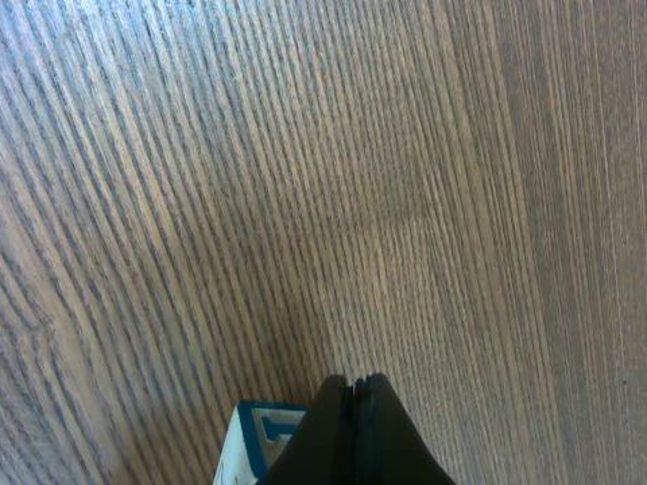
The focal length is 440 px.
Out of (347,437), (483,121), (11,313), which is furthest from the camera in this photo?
(483,121)

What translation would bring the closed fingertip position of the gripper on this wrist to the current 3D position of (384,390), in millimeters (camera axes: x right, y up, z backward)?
(5, 6, 12)

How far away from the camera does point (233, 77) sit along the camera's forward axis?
9.7 centimetres

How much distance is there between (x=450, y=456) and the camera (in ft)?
0.457

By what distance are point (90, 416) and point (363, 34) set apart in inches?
4.30

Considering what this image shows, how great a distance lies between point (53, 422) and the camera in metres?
0.102

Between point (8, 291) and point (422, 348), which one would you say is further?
point (422, 348)

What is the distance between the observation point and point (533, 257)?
0.433 ft

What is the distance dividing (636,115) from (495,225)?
2.47 inches

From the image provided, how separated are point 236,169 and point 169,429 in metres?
0.066

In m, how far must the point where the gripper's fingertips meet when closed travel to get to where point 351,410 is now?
0.012

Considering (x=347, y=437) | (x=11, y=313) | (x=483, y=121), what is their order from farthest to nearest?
1. (x=483, y=121)
2. (x=11, y=313)
3. (x=347, y=437)

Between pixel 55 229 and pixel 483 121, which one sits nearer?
pixel 55 229

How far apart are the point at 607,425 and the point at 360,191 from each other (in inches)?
5.53

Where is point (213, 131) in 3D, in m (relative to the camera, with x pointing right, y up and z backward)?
(-0.024, 0.024, -0.099)

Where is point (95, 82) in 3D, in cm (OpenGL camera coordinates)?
(-4.5, 3.2, -9.1)

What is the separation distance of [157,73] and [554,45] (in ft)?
0.345

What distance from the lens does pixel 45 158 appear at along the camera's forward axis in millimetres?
91

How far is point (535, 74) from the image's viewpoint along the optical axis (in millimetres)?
119

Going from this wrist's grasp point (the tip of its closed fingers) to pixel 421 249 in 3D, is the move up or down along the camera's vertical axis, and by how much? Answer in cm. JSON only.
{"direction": "up", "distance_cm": 3.2}

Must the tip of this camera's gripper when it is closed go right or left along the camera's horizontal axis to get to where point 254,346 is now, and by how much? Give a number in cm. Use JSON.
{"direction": "left", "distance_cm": 2.4}

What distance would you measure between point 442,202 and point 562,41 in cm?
5.9

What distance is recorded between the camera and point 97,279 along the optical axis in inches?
3.87

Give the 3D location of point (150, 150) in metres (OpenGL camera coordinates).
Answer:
(-0.036, 0.020, -0.096)

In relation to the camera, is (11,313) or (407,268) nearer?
(11,313)

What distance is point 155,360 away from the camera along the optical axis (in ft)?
0.346

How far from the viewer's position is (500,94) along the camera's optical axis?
11.7 centimetres
